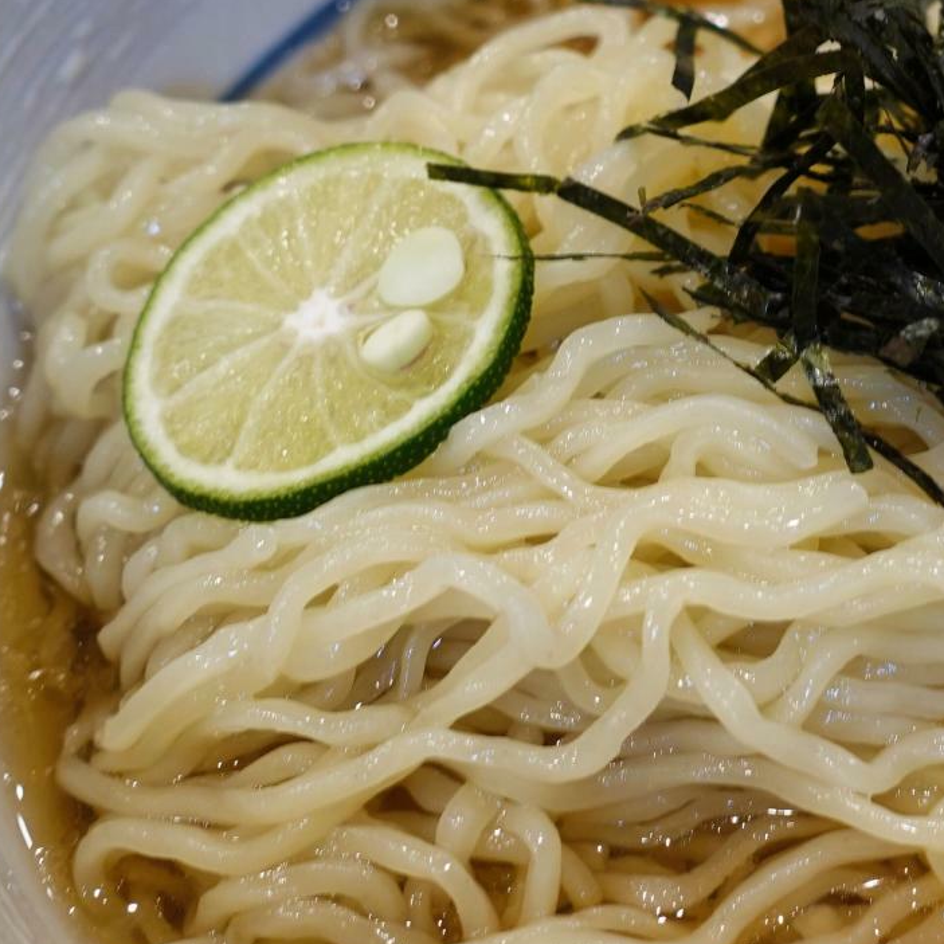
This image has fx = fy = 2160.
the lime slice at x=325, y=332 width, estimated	4 cm
